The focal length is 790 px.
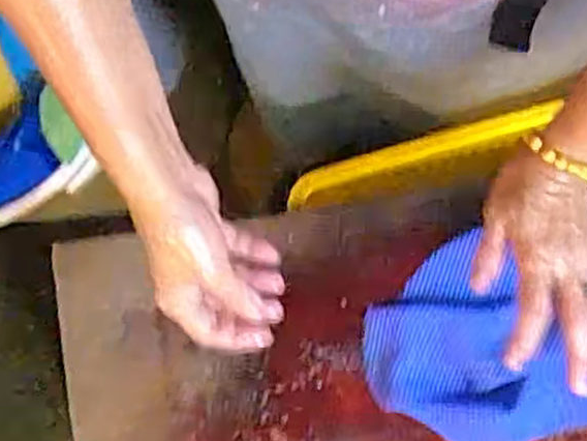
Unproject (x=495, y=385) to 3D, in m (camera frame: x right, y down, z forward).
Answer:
(0.180, 0.146, 0.678)

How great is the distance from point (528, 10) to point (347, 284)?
0.317 m

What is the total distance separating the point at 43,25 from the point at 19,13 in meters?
0.013

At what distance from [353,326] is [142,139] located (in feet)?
1.065

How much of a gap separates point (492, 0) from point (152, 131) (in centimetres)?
23.2

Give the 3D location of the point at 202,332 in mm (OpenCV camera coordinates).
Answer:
(-59, 77, 561)

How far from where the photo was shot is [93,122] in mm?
487

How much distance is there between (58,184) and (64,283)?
165 mm

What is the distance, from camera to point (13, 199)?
3.044ft

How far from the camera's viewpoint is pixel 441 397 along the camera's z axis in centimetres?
70.0

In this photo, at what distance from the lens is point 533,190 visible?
0.527m

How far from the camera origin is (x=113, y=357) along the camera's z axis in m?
0.791

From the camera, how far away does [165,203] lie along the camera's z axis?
50.6 cm

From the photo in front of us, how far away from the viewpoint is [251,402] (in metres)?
0.760

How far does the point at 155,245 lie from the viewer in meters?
0.519

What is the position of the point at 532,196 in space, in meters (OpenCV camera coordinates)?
(0.166, -0.017, 0.527)

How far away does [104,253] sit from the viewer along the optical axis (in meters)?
0.793

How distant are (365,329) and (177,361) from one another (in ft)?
0.604
